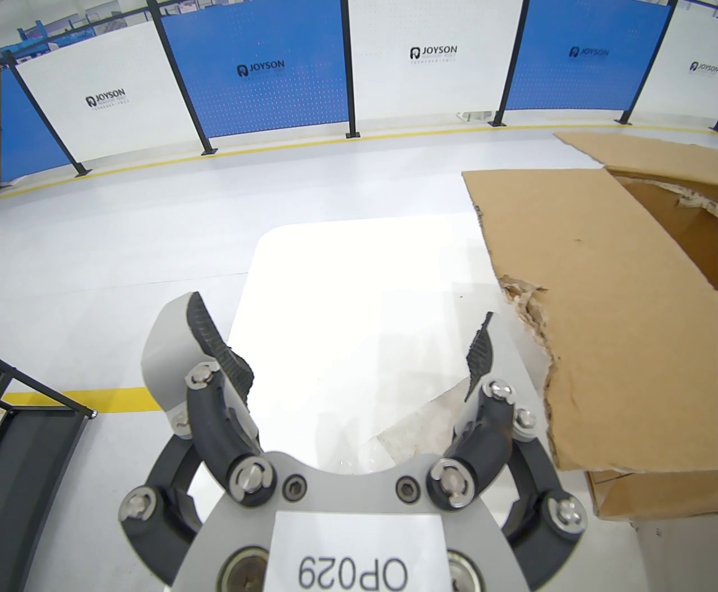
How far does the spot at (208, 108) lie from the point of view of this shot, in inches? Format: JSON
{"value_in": 92}

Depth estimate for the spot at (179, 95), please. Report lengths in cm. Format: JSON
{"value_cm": 223}

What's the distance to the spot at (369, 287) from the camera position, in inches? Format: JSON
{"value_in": 14}

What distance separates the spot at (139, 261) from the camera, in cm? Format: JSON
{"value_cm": 158}

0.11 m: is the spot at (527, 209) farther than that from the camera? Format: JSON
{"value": true}

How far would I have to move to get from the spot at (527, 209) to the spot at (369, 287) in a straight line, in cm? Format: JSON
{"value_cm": 20}

